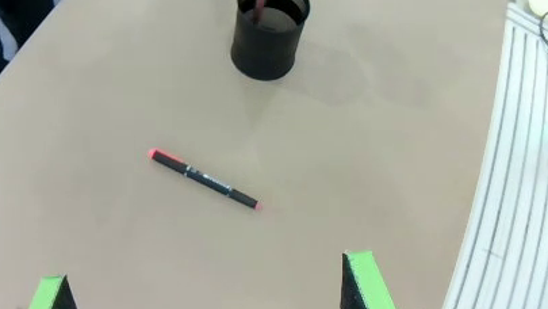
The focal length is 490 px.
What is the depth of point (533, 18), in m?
0.853
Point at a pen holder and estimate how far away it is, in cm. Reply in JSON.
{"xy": [268, 46], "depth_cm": 54.4}
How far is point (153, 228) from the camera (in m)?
0.520
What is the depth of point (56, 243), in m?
0.510
